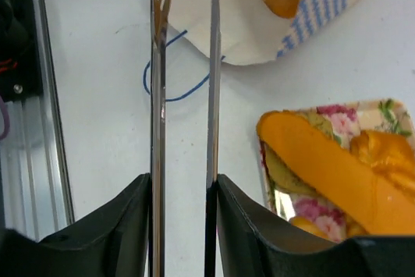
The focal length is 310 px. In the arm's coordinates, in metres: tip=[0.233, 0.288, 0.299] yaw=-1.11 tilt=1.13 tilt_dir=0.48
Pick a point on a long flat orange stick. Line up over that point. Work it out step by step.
Long flat orange stick: pixel (327, 168)
Spot straight below the gripper: (193, 196)
Gap right in the image ~ 0.160 m
Gap up in the image ~ 0.027 m
Image right, in the arm's axes = (cos(yaw), sin(yaw)) = (cos(-1.11), sin(-1.11)) = (0.445, -0.896)
Image up, in the arm's axes = (-sin(yaw), cos(yaw)) = (0.896, 0.445)
Move = gap right * image right + gap up * image up = 0.160 * (0.445, -0.896) + 0.027 * (0.896, 0.445) = (0.095, -0.131) m
Goal = tip + move = (0.233, 0.288) + (0.095, -0.131) = (0.328, 0.157) m
Distance to move = sqrt(0.095**2 + (-0.131)**2) = 0.162 m
Lined up before moving (within 0.02 m)? 0.162 >= 0.02, so no
